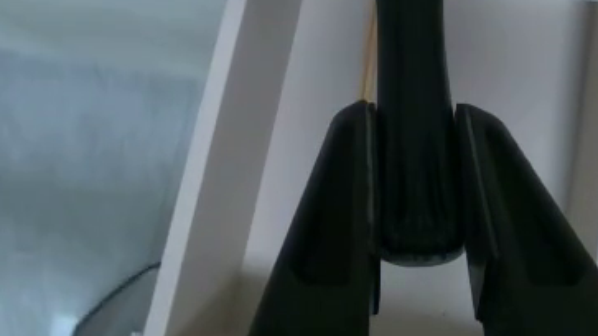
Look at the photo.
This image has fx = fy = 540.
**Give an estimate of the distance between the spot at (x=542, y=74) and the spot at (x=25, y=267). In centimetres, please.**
106.9 centimetres

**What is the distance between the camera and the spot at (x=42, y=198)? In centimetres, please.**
118.3 centimetres

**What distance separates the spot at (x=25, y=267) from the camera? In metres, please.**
1.179 metres

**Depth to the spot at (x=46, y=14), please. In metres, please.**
0.739 metres

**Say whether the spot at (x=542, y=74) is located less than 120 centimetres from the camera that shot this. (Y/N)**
Y

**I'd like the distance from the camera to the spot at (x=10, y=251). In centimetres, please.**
119.1 centimetres

